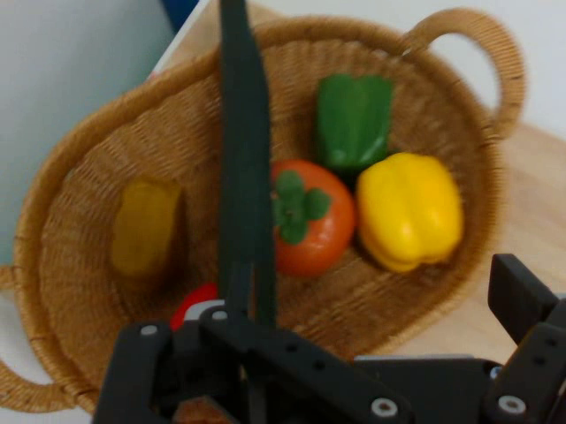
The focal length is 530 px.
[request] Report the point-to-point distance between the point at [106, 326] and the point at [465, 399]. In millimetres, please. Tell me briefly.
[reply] Around 363 mm, point to point.
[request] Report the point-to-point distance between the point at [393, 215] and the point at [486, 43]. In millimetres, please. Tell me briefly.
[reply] Around 132 mm, point to point.
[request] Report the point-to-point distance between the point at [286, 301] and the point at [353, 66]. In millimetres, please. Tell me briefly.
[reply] Around 203 mm, point to point.
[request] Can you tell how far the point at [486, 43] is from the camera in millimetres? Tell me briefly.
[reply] It's 365 mm away.
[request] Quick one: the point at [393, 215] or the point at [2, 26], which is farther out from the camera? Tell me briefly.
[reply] That would be the point at [2, 26].
